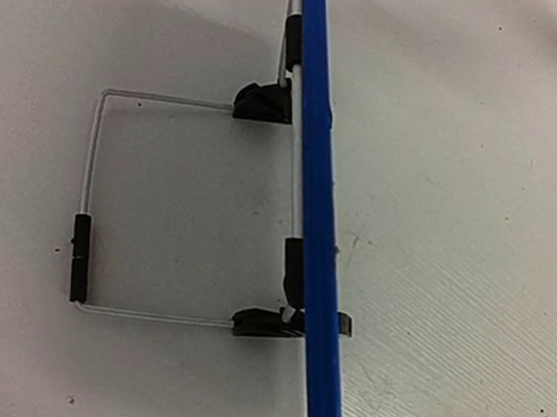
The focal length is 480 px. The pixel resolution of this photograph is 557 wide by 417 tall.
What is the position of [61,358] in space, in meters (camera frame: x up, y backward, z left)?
(-0.088, -0.263, 0.132)

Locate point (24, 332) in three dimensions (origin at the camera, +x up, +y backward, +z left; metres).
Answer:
(-0.074, -0.263, 0.157)

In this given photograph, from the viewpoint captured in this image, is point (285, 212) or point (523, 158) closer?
point (285, 212)

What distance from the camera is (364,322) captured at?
316mm

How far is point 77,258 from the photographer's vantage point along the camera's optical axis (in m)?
0.279

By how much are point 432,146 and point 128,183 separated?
24.5 centimetres

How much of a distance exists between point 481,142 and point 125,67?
0.310m

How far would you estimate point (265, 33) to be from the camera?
0.395m

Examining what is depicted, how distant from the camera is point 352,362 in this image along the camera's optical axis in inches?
11.93

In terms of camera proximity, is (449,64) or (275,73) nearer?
(275,73)

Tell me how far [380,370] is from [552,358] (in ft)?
0.523

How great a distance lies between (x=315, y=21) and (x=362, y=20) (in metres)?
0.353

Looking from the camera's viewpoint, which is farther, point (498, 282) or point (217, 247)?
point (498, 282)

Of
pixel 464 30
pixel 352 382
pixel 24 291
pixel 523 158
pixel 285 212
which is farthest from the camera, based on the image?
pixel 464 30

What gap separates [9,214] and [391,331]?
27.0 cm

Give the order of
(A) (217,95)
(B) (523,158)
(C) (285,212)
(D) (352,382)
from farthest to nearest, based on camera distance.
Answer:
(B) (523,158) → (A) (217,95) → (C) (285,212) → (D) (352,382)

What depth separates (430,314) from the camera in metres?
0.330

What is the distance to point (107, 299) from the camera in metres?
0.283

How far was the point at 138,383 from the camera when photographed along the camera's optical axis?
0.268 metres

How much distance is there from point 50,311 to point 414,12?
427 mm

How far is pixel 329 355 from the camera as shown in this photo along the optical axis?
8.1cm

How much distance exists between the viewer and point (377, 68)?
0.410 meters

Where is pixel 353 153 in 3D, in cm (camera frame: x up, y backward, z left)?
(4.2, -36.7, -5.8)
